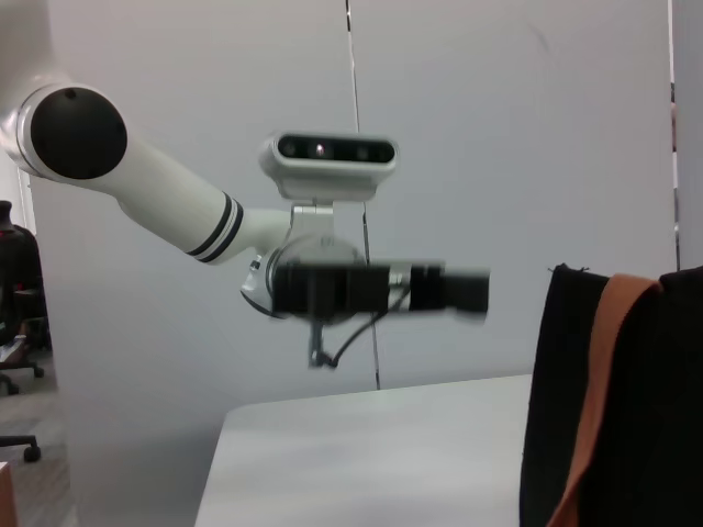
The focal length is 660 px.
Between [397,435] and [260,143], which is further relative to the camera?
[260,143]

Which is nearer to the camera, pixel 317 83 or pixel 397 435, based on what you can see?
pixel 397 435

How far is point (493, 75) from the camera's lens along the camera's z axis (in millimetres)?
832

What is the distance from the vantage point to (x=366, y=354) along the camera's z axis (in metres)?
0.861

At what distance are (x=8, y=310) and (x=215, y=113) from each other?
234.0 centimetres

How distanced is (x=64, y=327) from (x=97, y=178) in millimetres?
448

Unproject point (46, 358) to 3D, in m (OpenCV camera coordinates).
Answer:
(-1.708, 0.512, 3.675)

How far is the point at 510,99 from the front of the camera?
2.748 feet

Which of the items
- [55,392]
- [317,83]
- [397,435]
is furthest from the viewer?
[55,392]

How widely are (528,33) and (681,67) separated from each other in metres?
0.198

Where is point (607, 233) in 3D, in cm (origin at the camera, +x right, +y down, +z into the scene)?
(32.4, -4.1, 87.2)

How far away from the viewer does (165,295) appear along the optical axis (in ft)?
2.711

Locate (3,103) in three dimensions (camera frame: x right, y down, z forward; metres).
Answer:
(-0.215, -0.098, 0.408)

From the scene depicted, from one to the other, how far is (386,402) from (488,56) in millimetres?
445

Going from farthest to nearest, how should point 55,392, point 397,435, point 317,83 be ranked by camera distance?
point 55,392 → point 317,83 → point 397,435

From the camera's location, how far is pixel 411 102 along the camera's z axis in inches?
32.55

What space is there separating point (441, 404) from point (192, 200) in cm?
42.5

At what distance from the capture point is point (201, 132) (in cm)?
80.7

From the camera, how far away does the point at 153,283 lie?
0.823 meters

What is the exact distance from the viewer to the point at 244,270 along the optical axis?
830 mm

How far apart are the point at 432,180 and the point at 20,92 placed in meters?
0.528

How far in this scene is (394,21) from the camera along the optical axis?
813 mm

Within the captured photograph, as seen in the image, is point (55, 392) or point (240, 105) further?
point (55, 392)
